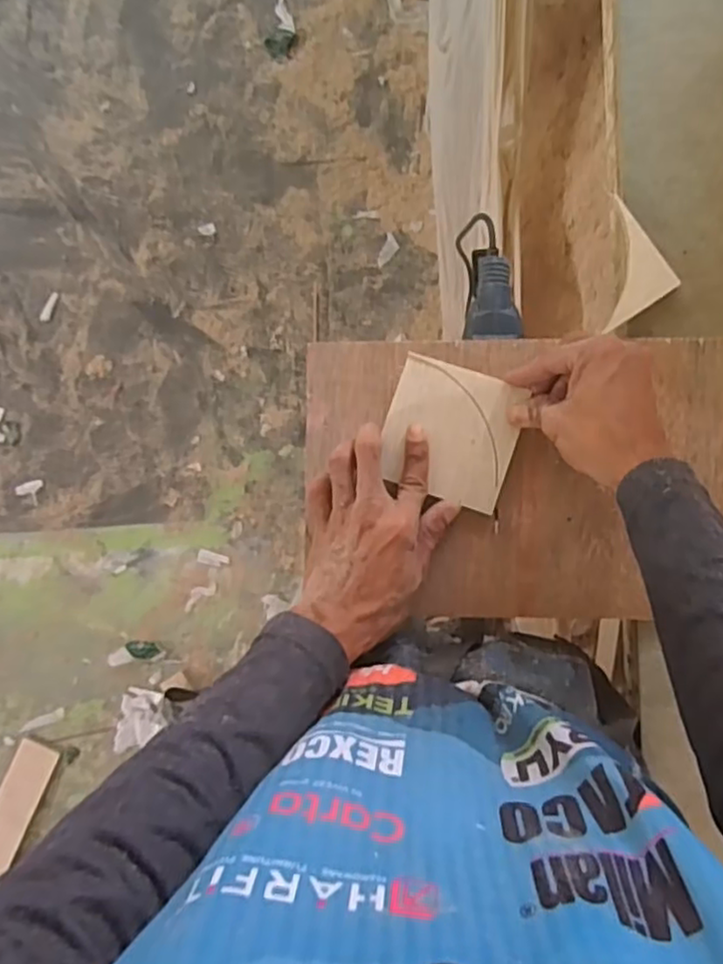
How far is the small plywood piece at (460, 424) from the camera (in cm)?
51.4
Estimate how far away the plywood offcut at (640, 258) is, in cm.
52.5
